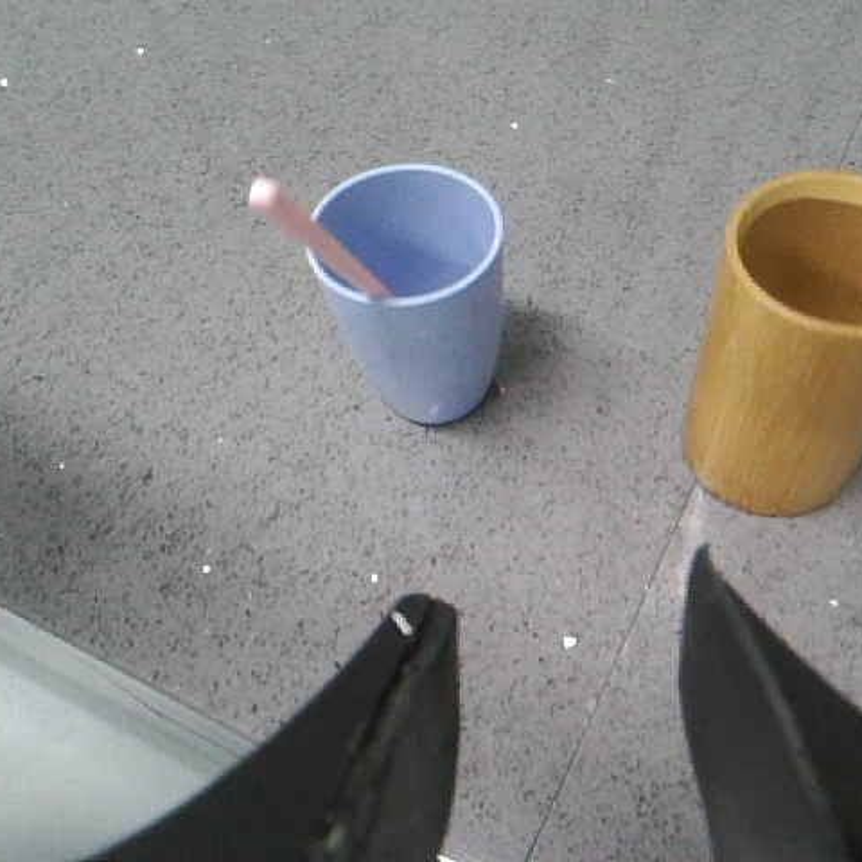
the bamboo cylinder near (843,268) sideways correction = 115 mm to the right.
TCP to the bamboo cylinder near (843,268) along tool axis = 261 mm.
